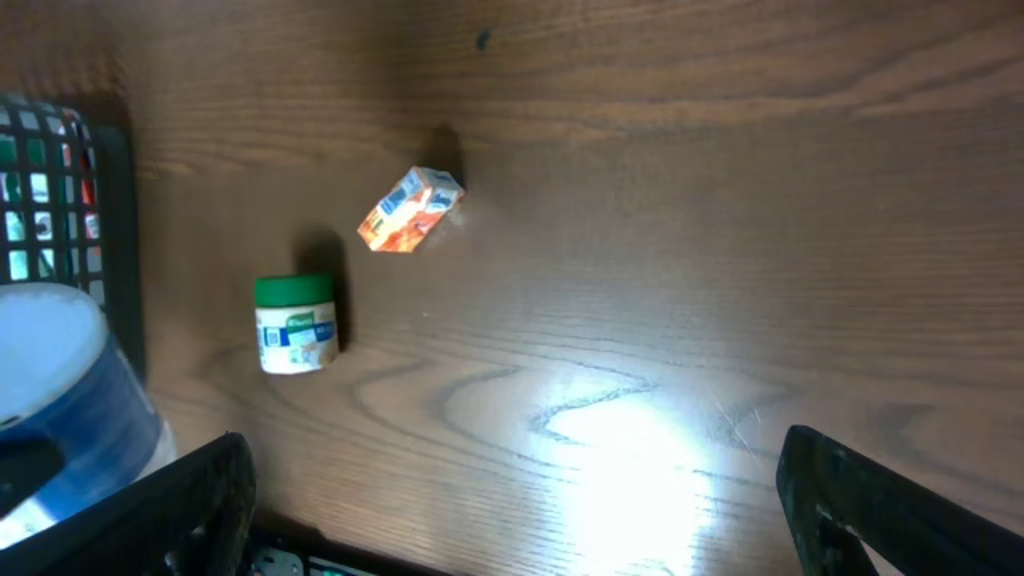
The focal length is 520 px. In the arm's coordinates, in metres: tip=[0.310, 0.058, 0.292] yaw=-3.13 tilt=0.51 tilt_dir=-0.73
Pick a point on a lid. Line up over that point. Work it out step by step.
Lid: pixel (279, 290)
Spot straight below the gripper: (670, 299)
Offset right in the image: about -0.315 m
Offset up in the image: about -0.001 m
Image right, in the arm's axes = (cos(yaw), sin(yaw)) = (cos(-3.13), sin(-3.13)) = (-1.000, -0.012)
Image up, in the arm's axes = (-sin(yaw), cos(yaw)) = (0.012, -1.000)
Move = offset right * image right + offset up * image up = -0.315 * (-1.000, -0.012) + (-0.001) * (0.012, -1.000) = (0.315, 0.005) m
Target = tip + move = (0.310, 0.058) + (0.315, 0.005) = (0.625, 0.063) m
Length of the move = sqrt(0.315^2 + 0.005^2) = 0.315 m
Lined up already (within 0.02 m)? 0.315 >= 0.02, so no
